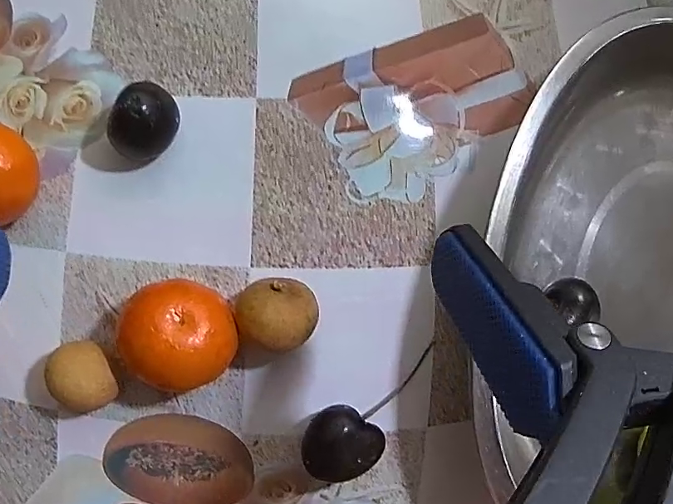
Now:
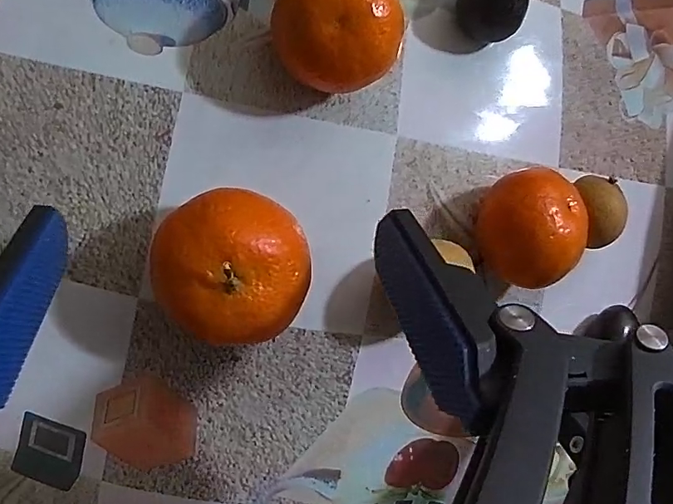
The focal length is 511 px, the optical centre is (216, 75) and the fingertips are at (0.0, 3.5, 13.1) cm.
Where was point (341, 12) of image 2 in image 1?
out of view
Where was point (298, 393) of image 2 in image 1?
[19, 449]
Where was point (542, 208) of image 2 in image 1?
[144, 323]
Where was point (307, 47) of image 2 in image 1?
out of view
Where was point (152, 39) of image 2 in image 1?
out of view
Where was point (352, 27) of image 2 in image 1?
out of view
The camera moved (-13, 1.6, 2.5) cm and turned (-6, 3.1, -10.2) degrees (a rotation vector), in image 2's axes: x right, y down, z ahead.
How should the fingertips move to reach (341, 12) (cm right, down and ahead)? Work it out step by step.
Same point in image 1: out of view, so can't triangulate
Depth by eye ~ 12.8 cm
Right of the camera = (x - centre x) * depth / focal length = (341 - 216) * 12.8 / 511 = 3.1 cm
Down from the camera = (y - centre y) * depth / focal length = (12 - 75) * 12.8 / 511 = -1.6 cm
Offset = (right, down, depth) - fingertips = (3.1, -1.6, 12.8) - (0.0, 3.5, 13.1) = (3.1, -5.1, -0.3) cm
Is that point where the fingertips would close? no
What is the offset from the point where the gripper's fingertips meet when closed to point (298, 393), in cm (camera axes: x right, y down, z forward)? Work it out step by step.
Same point in image 1: (19, 449)
Lens distortion: too large to triangulate
Depth by eye ~ 12.9 cm
Right of the camera ~ 2.4 cm
Down from the camera ~ 9.4 cm
Offset = (right, down, depth) - fingertips = (2.4, 9.4, 12.9) - (0.0, 3.5, 13.1) = (2.4, 5.9, -0.2) cm
Is that point where the fingertips would close? no
